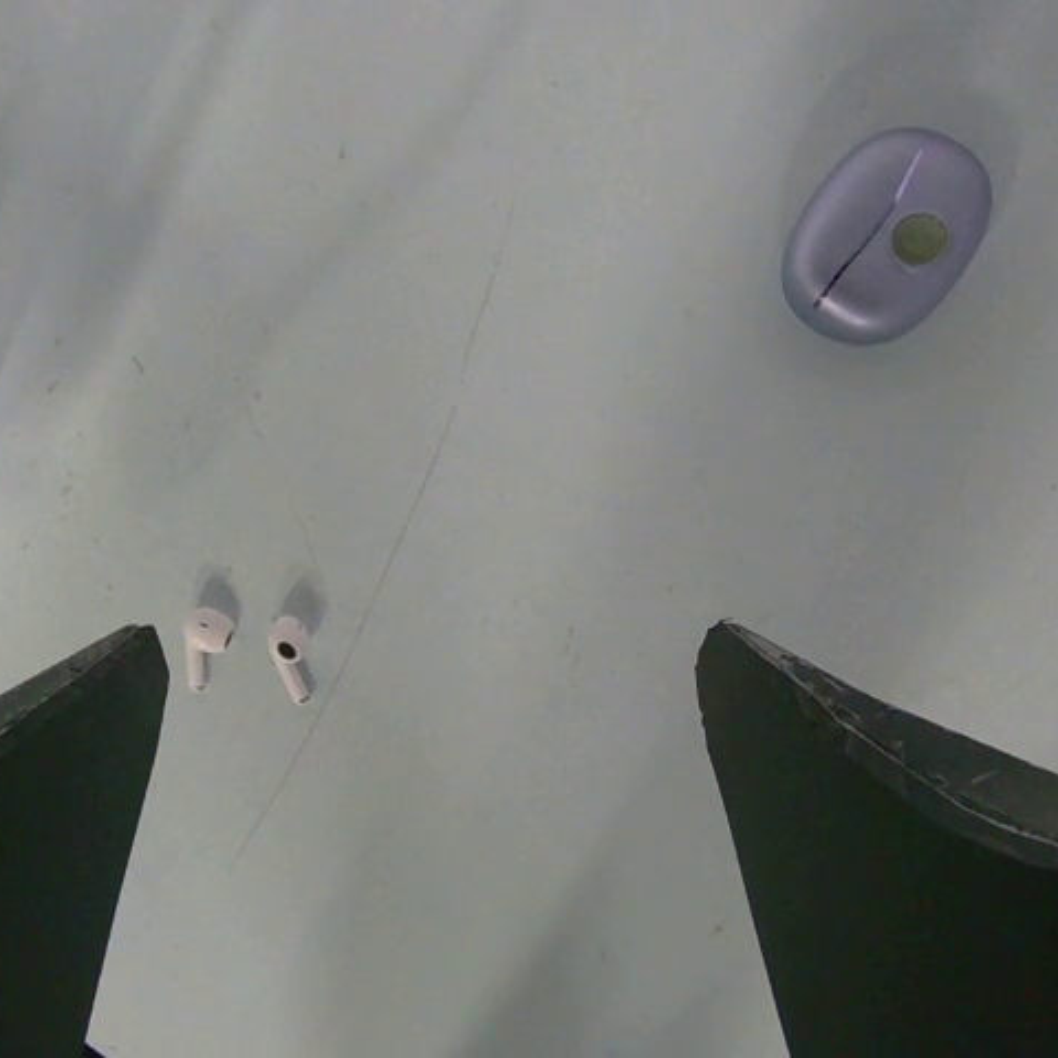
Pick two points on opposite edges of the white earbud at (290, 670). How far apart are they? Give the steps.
Actual size ≈ 3.1 cm
Edges: (286, 615), (293, 701)
Apparent size = sqrt((293 - 286)^2 + (701 - 615)^2) = 86 px
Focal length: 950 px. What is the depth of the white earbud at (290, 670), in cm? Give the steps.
Depth = focal length * actual size / apparent size = 950 * 3.1 / 86 = 34.2 cm
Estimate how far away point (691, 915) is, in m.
0.312
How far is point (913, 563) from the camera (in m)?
0.294
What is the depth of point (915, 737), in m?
0.096
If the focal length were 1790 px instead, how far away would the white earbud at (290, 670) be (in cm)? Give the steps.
Depth = focal length * actual size / apparent size = 1790 * 3.1 / 86 = 64.5 cm
